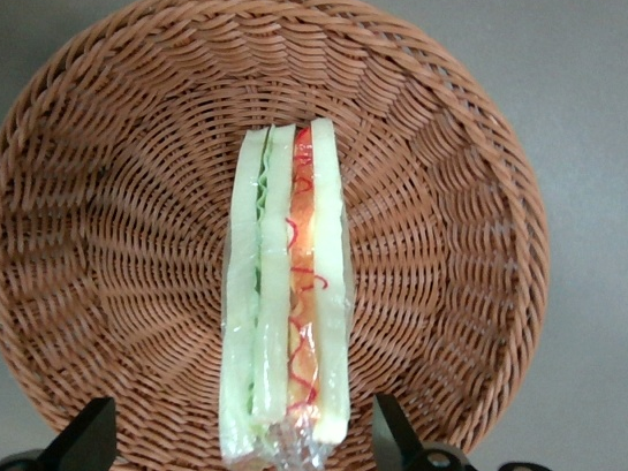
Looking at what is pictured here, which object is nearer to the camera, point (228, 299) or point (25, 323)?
point (228, 299)

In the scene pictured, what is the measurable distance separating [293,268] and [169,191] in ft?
0.394

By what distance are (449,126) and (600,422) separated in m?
0.235

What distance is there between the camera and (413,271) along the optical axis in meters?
0.261

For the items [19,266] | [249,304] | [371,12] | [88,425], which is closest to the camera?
[88,425]

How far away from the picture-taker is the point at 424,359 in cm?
27.4

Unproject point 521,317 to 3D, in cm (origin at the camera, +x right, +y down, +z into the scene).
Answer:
(10.1, 4.0, 22.0)

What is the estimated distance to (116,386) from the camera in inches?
11.01

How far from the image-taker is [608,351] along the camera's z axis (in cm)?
28.8

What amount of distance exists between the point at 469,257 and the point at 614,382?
0.145m

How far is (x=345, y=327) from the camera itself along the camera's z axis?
17.1 cm

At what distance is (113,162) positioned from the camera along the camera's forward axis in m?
0.256

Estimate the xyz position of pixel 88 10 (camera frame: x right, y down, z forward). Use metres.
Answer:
(-0.128, -0.128, 0.248)

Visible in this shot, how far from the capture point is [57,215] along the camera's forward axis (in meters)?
0.251

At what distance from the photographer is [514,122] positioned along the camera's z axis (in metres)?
0.253

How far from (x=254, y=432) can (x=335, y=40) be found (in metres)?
0.167

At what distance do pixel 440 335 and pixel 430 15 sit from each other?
182mm

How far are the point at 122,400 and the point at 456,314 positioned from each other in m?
0.211

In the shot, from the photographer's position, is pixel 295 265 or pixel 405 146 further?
pixel 405 146

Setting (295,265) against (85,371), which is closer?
(295,265)

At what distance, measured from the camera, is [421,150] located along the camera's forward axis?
9.53 inches

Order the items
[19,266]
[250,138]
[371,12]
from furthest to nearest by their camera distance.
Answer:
1. [19,266]
2. [250,138]
3. [371,12]

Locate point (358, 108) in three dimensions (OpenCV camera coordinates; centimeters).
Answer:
(2.4, -6.9, 24.1)
